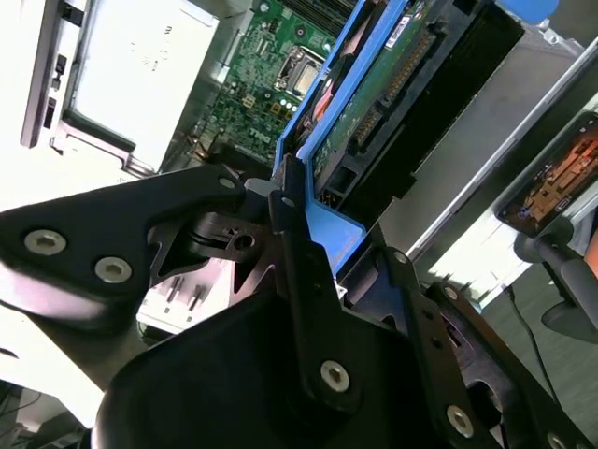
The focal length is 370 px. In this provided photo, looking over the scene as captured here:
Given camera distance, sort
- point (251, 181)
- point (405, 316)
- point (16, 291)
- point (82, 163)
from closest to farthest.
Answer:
1. point (16, 291)
2. point (405, 316)
3. point (251, 181)
4. point (82, 163)

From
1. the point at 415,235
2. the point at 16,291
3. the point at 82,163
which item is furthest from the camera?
the point at 415,235

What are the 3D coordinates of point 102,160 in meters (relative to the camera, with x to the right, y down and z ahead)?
(-0.157, -0.050, 0.296)

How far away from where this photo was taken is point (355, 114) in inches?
5.11

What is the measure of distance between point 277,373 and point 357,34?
0.17 m

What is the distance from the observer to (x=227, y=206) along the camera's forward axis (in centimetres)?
10.3

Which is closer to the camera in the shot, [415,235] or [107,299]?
[107,299]

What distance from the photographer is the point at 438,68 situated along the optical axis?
0.362ft

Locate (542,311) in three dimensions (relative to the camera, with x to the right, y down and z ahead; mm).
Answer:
(1171, 425, 1754)

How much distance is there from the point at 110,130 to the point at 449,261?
0.48 metres

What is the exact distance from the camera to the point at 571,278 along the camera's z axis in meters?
0.47

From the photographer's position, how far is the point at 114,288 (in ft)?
0.21

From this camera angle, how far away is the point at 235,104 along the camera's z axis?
0.42 meters

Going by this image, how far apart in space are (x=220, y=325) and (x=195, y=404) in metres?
0.02

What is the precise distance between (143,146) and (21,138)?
9.0 cm

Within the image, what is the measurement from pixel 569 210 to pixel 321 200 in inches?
20.76

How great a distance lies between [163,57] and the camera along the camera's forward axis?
26.7 cm

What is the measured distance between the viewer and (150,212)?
0.08 m

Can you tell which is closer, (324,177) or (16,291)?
(16,291)

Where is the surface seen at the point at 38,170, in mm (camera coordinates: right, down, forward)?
(-216, -43, 305)

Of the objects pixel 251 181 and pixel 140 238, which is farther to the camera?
pixel 251 181

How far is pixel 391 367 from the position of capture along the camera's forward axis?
8.0cm

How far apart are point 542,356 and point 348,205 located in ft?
7.53
